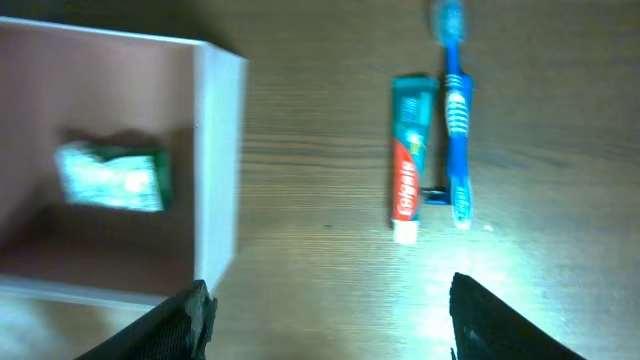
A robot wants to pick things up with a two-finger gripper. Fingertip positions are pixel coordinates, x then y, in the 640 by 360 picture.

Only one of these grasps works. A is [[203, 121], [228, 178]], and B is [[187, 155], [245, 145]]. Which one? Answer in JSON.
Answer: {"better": "B", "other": "finger_hits_object"}

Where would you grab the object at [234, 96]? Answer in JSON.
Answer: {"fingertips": [[182, 153], [249, 166]]}

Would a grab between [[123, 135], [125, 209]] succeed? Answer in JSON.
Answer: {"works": true}

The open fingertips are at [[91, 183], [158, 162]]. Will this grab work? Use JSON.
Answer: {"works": false, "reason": "too_narrow"}

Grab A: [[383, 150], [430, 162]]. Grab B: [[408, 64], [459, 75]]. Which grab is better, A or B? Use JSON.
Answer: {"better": "A", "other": "misses"}

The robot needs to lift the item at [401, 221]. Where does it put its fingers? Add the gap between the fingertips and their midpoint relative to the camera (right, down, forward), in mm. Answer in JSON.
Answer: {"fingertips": [[380, 158], [433, 163]], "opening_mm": 47, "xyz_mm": [80, -16, 290]}

